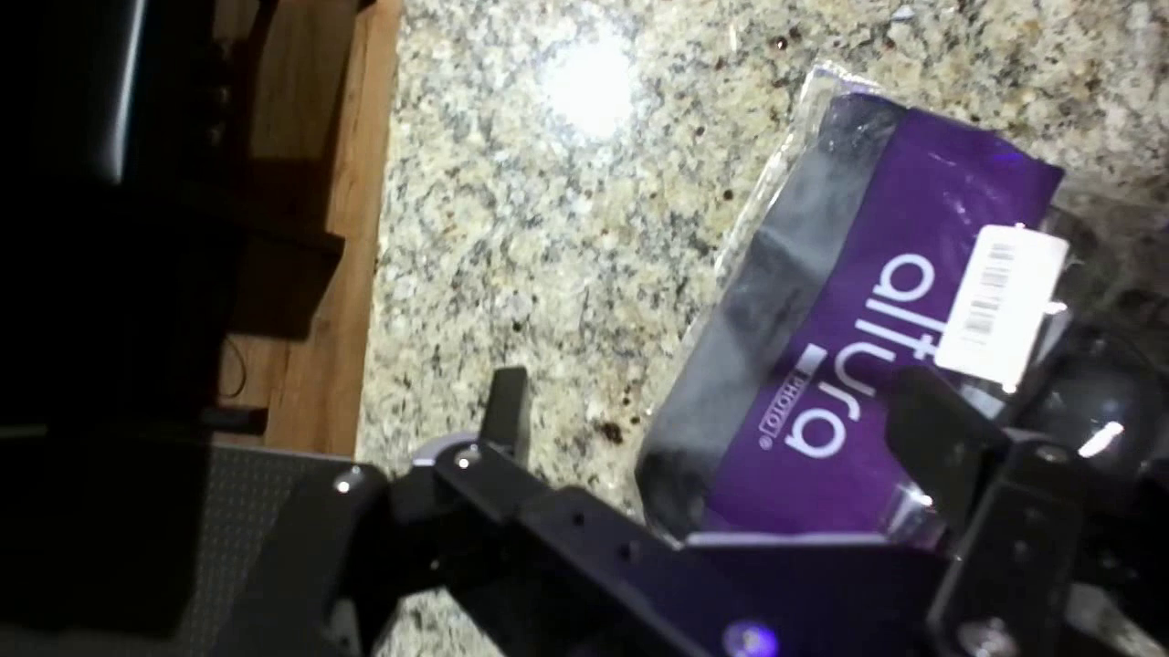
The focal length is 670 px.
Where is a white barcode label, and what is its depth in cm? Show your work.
Pixel: (1016, 258)
Edges: (975, 375), (1027, 229)
Apparent span = √((1027 - 975)² + (375 - 229)²) = 155 px
True span ≈ 5.0 cm
Distance = focal length · true span / apparent span = 670 · 5.0 / 155 = 21.6 cm
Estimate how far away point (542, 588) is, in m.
0.10
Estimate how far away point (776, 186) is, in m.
0.30
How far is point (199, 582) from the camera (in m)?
1.29
